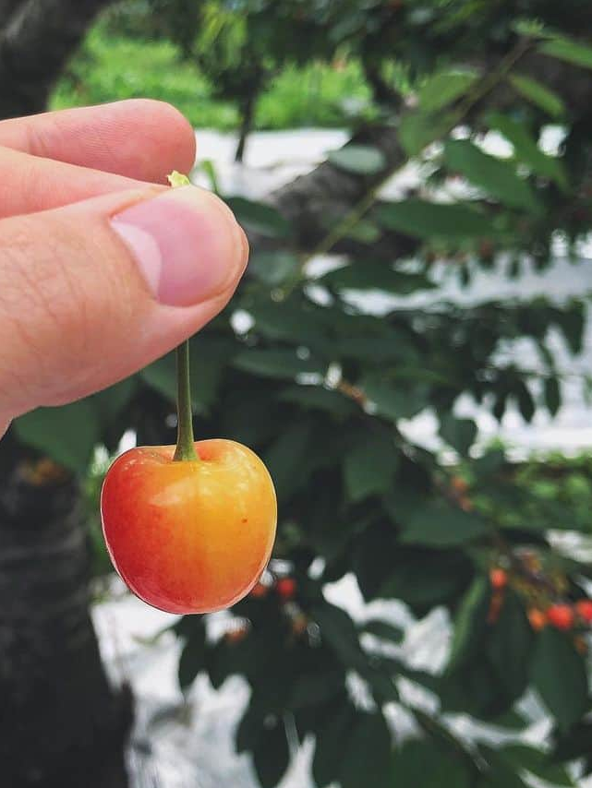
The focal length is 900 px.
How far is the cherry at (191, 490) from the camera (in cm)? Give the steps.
Opposite edges: (188, 341), (188, 615)
Physical size ≈ 3.4 cm
Apparent size = 615 - 341 = 274 px
Distance from the camera = focal length * physical size / apparent size = 900 * 3.4 / 274 = 11.2 cm
